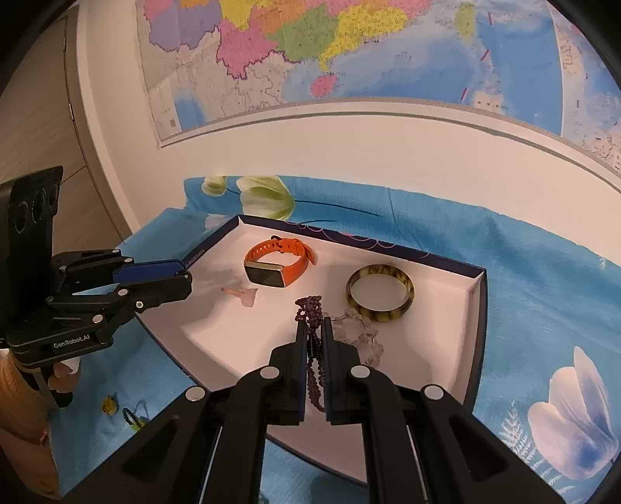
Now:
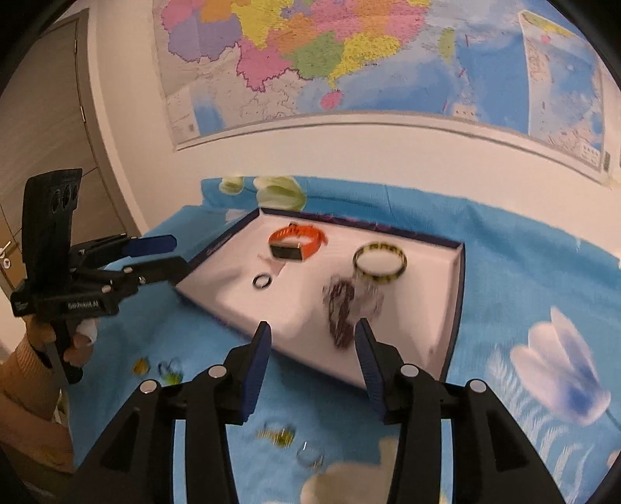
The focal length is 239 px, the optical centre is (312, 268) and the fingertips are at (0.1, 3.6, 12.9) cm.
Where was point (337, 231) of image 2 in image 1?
[328, 247]
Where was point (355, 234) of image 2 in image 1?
[351, 252]
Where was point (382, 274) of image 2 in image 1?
[382, 309]
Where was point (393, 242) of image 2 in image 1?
[397, 264]
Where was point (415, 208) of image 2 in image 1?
[424, 218]
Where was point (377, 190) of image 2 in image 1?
[378, 194]
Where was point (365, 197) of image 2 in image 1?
[363, 202]
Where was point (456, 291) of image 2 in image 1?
[474, 333]
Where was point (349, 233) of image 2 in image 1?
[342, 251]
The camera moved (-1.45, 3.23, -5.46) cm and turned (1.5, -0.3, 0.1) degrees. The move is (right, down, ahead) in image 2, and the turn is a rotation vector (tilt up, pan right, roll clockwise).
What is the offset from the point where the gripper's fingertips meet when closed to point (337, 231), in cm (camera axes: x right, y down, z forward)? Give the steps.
Match in image 1: (328, 247)
Lens distortion: small
Corrected for the turn = (328, 247) rotated by (-1.5, 0.3, -0.1) degrees = (329, 253)
Parallax in y = 253 − 231 = 22 px
Pixels from centre = 253 − 268 = -15 px
Depth = (focal length × move down − pixels from centre × move ahead) / parallax = (239 × 3.23 − (-15) × (-5.46)) / 22 = (771.97 − 81.9) / 22 = 690.07 / 22 = 31.4 cm
Right of the camera = (x − centre x) × depth / focal length = (337 − 312) × 31.4 / 239 = 3.3 cm
Down from the camera = (y − centre y) × depth / focal length = (231 − 268) × 31.4 / 239 = -4.9 cm
Offset = (right, down, depth) − fingertips = (3.3, -4.9, 31.4) − (0.1, 3.6, 12.9) = (3.2, -8.5, 18.5) cm
Is that point where the fingertips would close? no
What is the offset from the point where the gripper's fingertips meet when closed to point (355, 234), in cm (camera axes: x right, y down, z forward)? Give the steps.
Match in image 1: (351, 252)
Lens distortion: small
Corrected for the turn = (351, 252) rotated by (-1.5, 0.3, -0.1) degrees = (352, 258)
Parallax in y = 258 − 234 = 24 px
Pixels from centre = 258 − 268 = -10 px
Depth = (focal length × move down − pixels from centre × move ahead) / parallax = (239 × 3.23 − (-10) × (-5.46)) / 24 = (771.97 − 54.6) / 24 = 717.37 / 24 = 29.9 cm
Right of the camera ≈ 5.6 cm
Down from the camera ≈ -4.3 cm
Offset = (right, down, depth) − fingertips = (5.6, -4.3, 29.9) − (0.1, 3.6, 12.9) = (5.5, -7.9, 17.0) cm
Is that point where the fingertips would close? no
